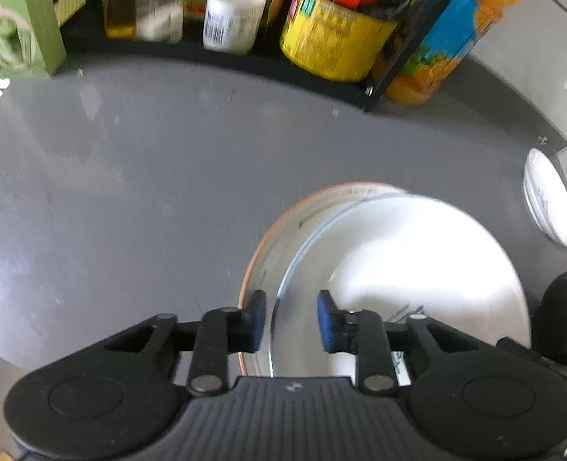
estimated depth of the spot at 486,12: 16.1 centimeters.
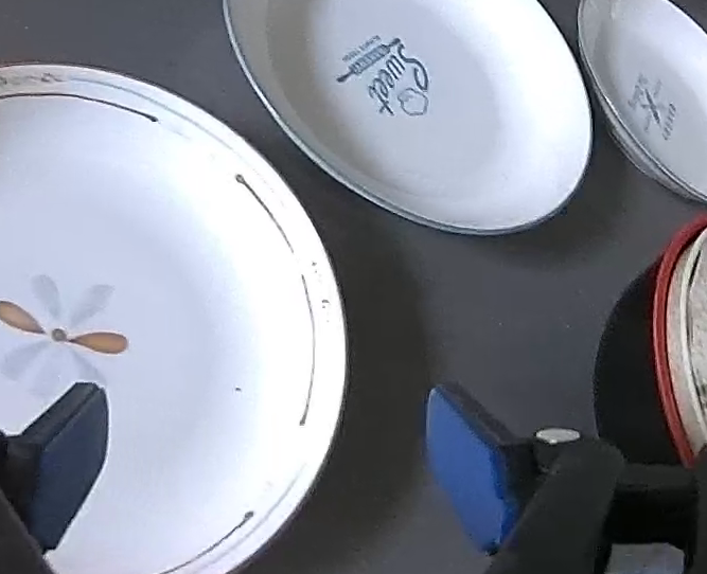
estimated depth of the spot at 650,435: 30.7 centimeters.
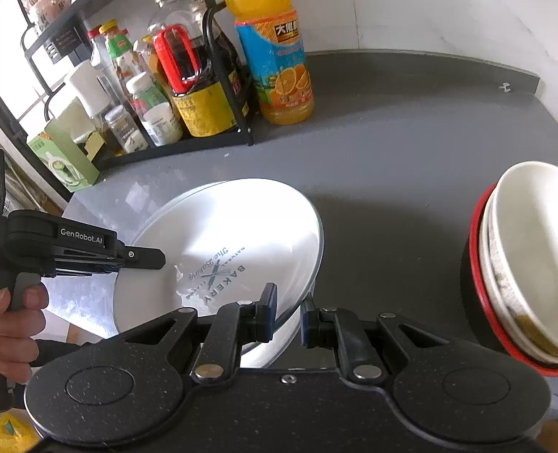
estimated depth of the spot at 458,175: 27.4 centimeters.
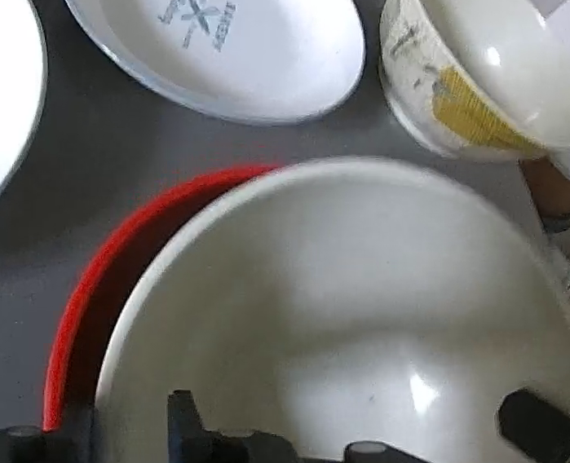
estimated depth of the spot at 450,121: 32.8 centimeters.
